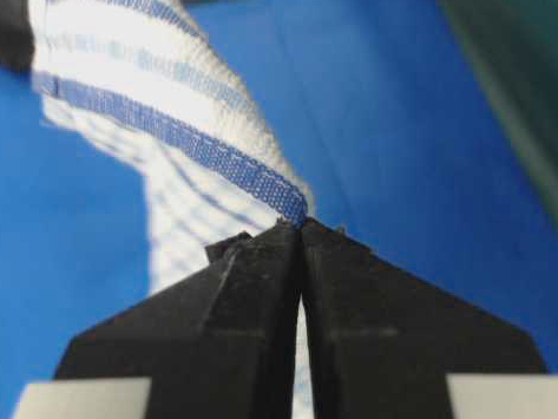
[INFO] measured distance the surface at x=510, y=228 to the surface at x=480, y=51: 16.9 centimetres
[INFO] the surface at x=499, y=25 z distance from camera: 63.6 centimetres
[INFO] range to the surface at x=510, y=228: 58.8 centimetres
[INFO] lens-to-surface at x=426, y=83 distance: 65.8 centimetres
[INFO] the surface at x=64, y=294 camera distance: 54.4 centimetres
